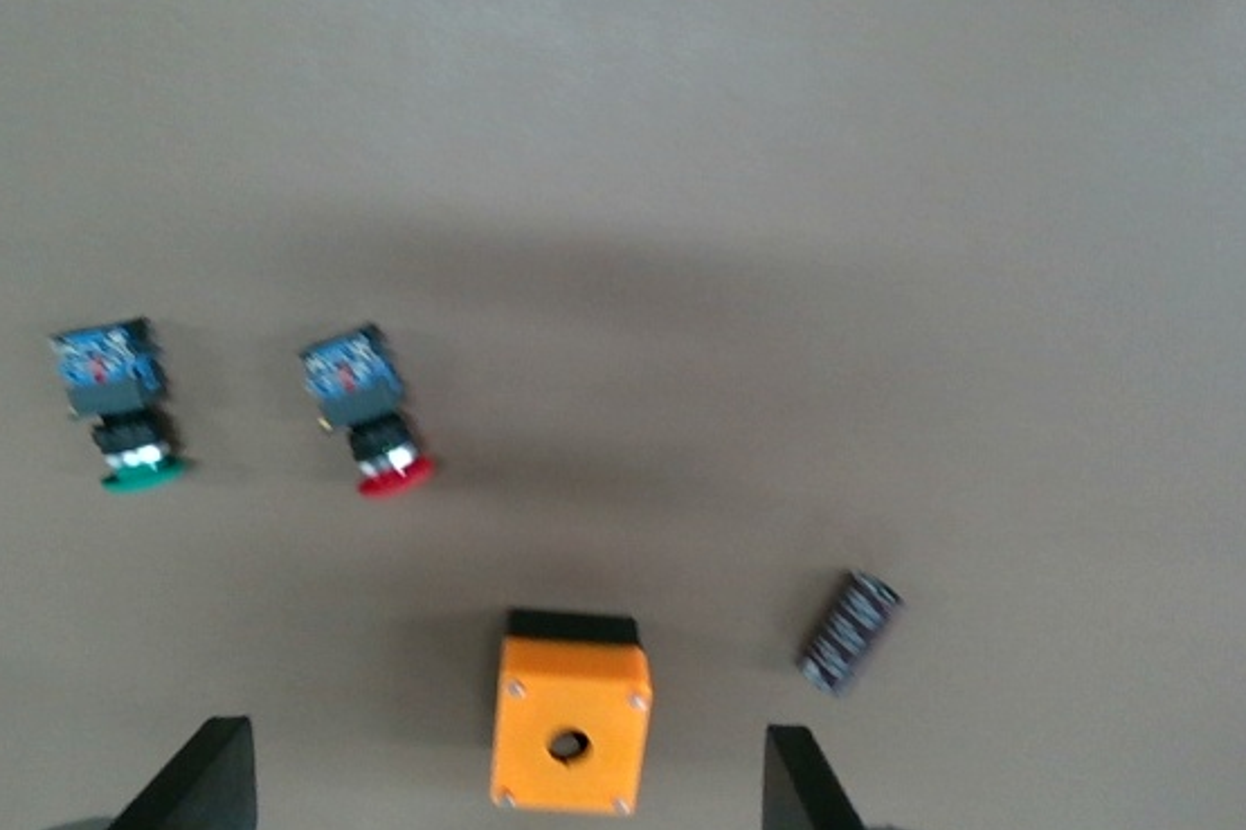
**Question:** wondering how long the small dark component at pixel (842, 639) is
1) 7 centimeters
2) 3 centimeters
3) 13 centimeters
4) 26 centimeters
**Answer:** 1

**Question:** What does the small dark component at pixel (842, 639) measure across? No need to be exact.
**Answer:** 3 centimeters

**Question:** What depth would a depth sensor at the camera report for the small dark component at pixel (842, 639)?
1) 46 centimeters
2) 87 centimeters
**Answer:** 1

